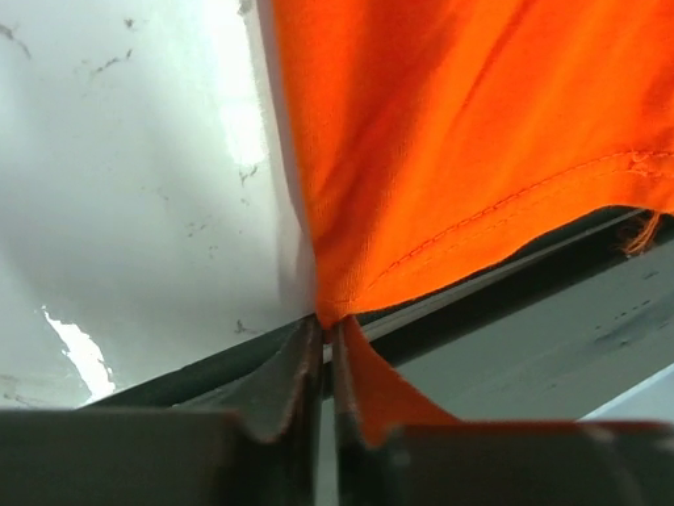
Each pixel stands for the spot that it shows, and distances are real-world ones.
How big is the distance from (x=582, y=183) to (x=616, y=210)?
43 mm

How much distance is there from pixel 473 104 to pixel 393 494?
4.09 inches

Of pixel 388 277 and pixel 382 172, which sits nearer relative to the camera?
pixel 382 172

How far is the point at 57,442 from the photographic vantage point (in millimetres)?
33

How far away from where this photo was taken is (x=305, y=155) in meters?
0.105

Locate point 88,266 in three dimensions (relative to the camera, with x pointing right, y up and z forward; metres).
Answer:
(-0.047, -0.002, 0.097)

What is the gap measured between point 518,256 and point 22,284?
14.5 centimetres

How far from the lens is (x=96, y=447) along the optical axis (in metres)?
0.032

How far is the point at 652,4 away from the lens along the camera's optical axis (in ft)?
0.434

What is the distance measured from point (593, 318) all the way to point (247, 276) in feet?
0.537

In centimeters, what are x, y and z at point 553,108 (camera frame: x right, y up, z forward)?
(5.6, 3.7, 13.3)

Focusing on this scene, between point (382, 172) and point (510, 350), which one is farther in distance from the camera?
point (510, 350)

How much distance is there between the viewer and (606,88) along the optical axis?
141 millimetres

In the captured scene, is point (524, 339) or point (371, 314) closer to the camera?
point (371, 314)

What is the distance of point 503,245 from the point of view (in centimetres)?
15.2

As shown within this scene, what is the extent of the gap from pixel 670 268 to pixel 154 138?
0.228 meters

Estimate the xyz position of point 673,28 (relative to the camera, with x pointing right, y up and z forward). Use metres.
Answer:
(0.090, 0.060, 0.138)

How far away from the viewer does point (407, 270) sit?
0.452ft

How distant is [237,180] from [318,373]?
4.1 cm

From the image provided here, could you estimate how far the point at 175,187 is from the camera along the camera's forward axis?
0.097 meters

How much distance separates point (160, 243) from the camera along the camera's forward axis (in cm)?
10.3

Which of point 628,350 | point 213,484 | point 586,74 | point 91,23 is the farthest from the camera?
point 628,350

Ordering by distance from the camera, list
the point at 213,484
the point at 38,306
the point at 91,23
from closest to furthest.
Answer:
the point at 213,484
the point at 91,23
the point at 38,306
